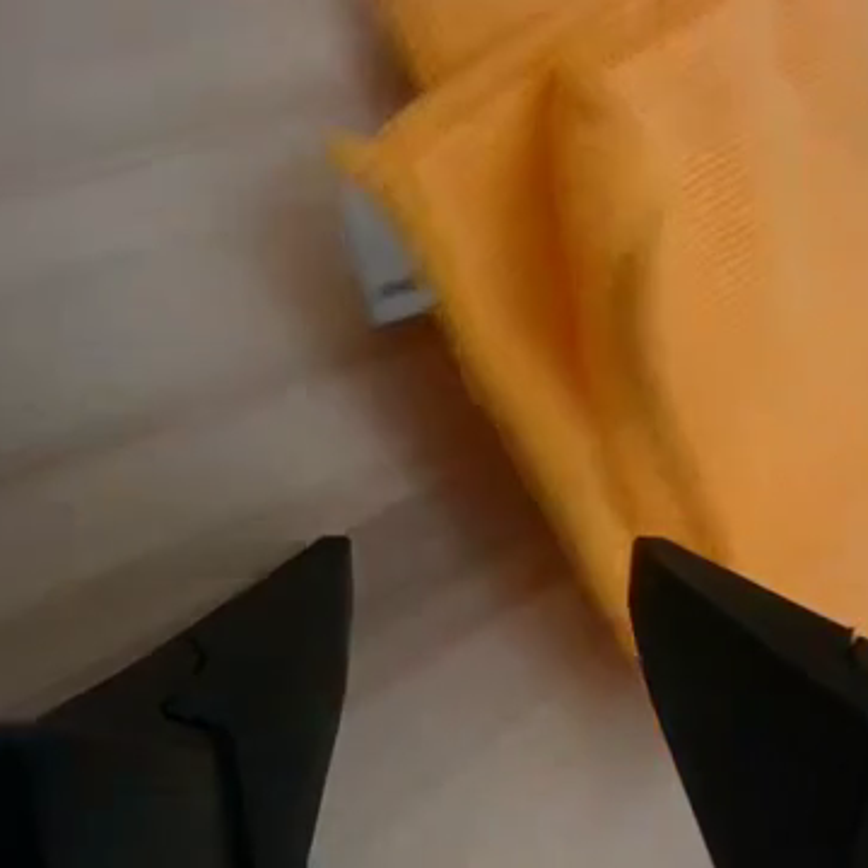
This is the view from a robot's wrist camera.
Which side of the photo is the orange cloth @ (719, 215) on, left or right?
right
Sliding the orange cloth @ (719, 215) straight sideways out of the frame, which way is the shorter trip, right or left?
right
